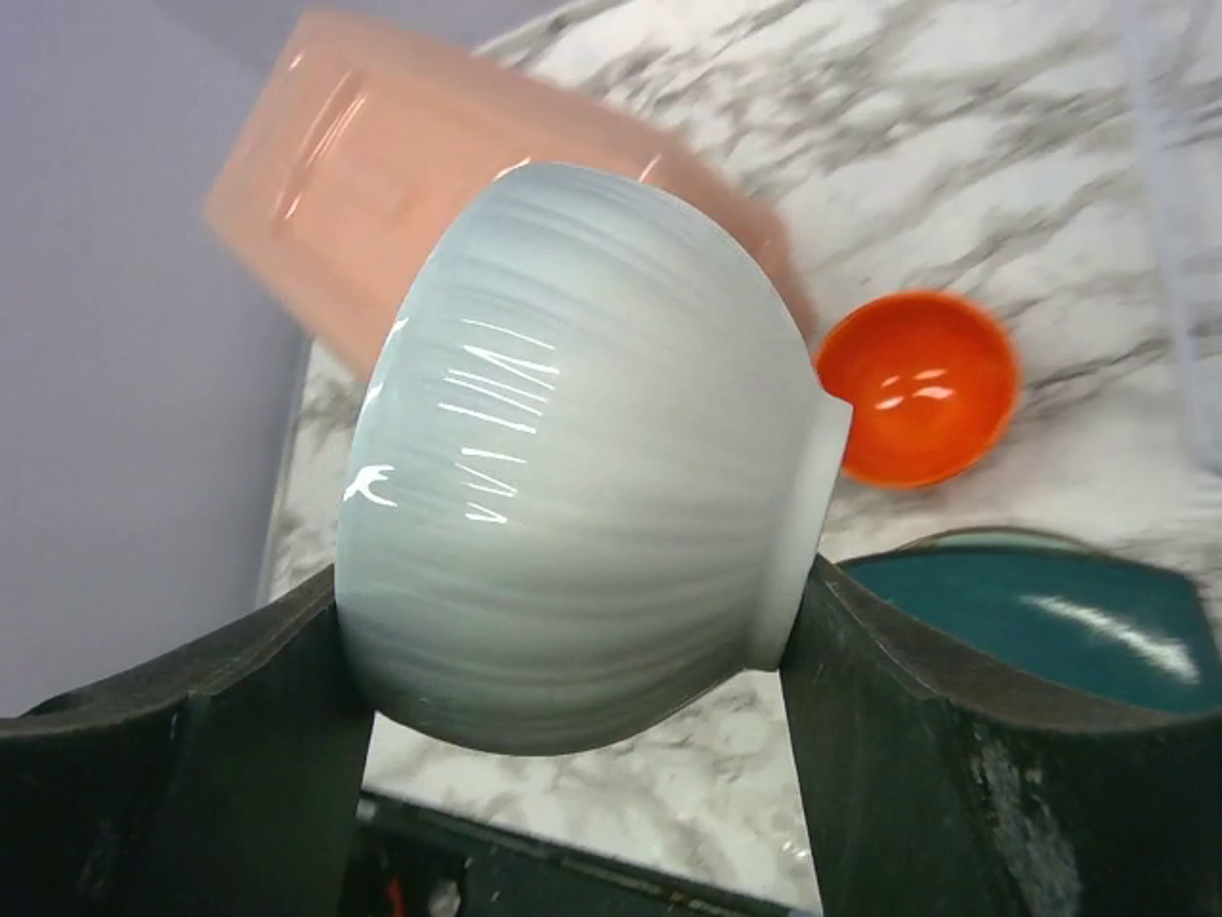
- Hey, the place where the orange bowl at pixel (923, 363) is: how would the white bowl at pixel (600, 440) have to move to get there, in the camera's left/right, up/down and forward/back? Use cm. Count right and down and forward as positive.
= 17.9, -5.4, 32.9
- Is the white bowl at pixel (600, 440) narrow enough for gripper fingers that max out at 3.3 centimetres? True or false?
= false
